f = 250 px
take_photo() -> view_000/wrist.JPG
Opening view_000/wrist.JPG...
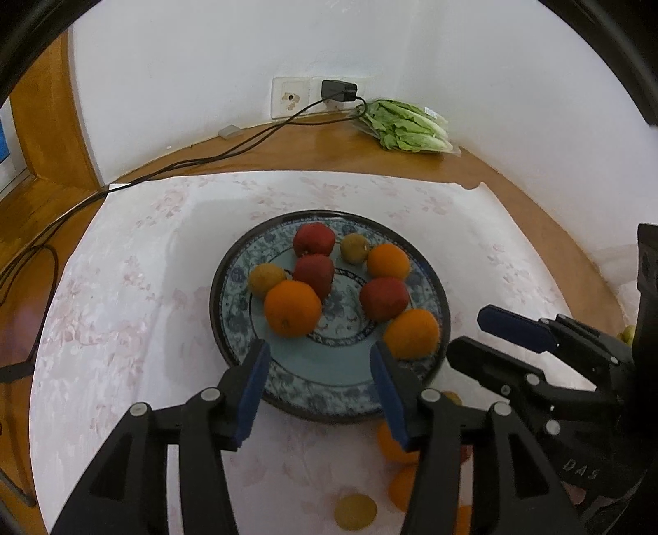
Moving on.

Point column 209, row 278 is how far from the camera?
18.6 cm.
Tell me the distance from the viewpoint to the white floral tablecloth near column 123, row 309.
15.1 cm.
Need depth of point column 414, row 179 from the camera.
35.9 cm.
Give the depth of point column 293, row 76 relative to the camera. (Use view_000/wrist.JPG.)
38.7 cm.
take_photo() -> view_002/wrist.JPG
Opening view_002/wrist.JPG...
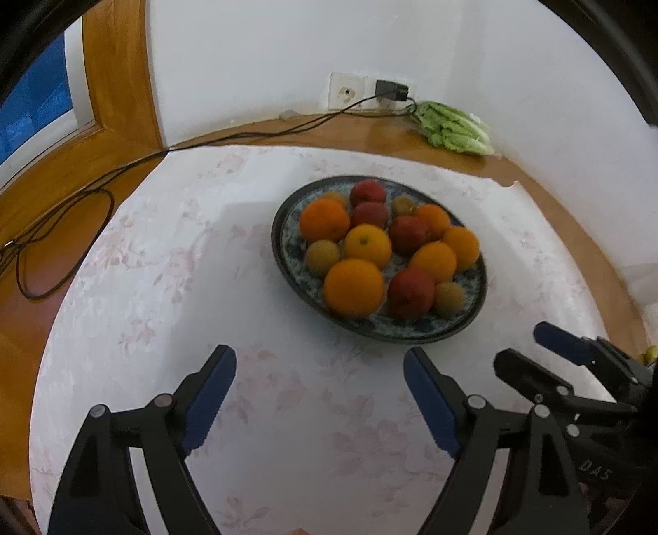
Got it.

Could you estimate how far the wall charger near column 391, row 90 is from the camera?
43.4 cm.
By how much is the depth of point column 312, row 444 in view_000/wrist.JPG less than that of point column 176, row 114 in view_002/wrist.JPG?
17.6 cm.
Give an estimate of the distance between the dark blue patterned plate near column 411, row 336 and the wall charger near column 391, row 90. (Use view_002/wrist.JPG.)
52.0 cm.
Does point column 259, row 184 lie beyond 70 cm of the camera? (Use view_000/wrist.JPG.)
No.
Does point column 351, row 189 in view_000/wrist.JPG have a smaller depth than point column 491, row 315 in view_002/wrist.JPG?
No.
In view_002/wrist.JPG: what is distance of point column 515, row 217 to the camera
28.7 cm.
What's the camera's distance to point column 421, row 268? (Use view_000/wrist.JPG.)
20.8 cm.
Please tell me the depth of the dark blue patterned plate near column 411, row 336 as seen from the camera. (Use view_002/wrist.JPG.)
14.2 cm.
